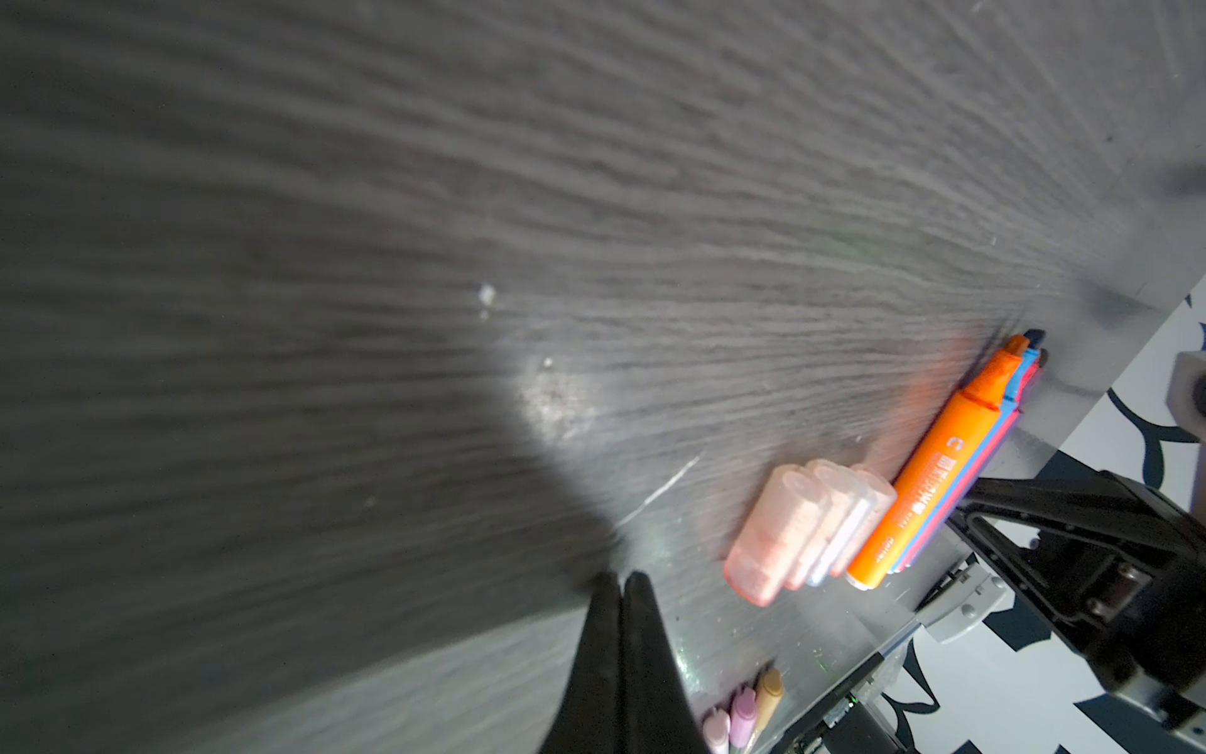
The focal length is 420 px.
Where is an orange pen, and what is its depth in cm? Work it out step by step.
Pixel: (927, 482)
Endpoints: (853, 583), (1024, 338)
Size in the image = sqrt((1024 - 853)^2 + (583 - 338)^2) = 299 px
Physical size: about 12.1 cm
Distance = focal length * physical size / size in the image = 420 * 12.1 / 299 = 17.0 cm
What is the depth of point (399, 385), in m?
0.049
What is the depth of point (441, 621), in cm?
7.3
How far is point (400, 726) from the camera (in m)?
0.082
